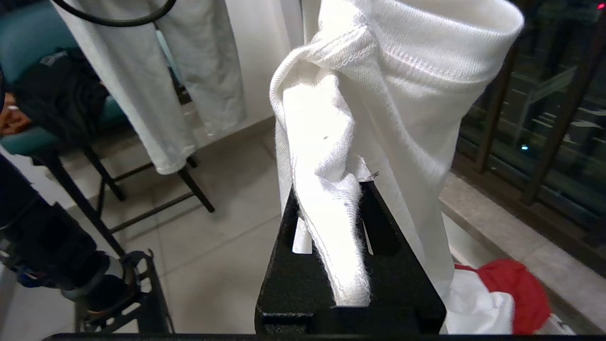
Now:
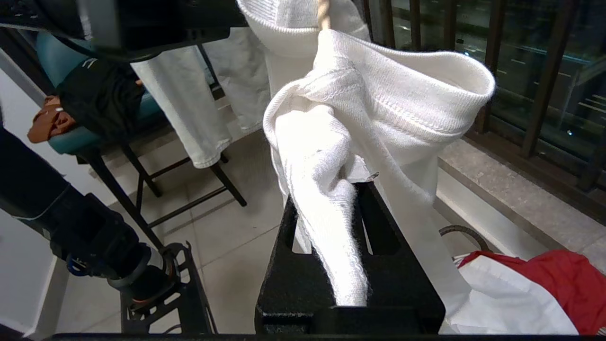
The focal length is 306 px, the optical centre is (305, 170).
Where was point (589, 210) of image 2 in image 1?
[531, 222]
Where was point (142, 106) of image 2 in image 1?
[106, 108]
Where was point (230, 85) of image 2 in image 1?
[197, 91]
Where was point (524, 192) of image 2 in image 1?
[477, 204]
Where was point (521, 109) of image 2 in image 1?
[476, 127]
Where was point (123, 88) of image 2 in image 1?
[86, 89]
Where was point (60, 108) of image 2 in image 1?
[14, 106]
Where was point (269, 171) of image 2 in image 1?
[238, 177]
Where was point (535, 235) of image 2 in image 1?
[486, 245]
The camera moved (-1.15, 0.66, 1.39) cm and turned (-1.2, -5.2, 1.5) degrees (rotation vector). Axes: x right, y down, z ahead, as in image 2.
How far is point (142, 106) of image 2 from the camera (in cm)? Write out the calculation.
Match in image 1: (106, 108)
Lens distortion: small
With the camera's turn undone = (106, 108) rotated by (1.2, 5.2, -1.5) degrees = (141, 109)
Shift in y = 109 - 106 = 3 px, too small to triangulate
Estimated depth ~ 75.2 cm
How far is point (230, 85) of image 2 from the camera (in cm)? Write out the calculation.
Match in image 1: (197, 91)
Lens distortion: small
With the camera's turn undone = (197, 91) rotated by (1.2, 5.2, -1.5) degrees = (225, 89)
Shift in x = 225 - 230 = -5 px, too small to triangulate
Estimated depth ~ 76.1 cm
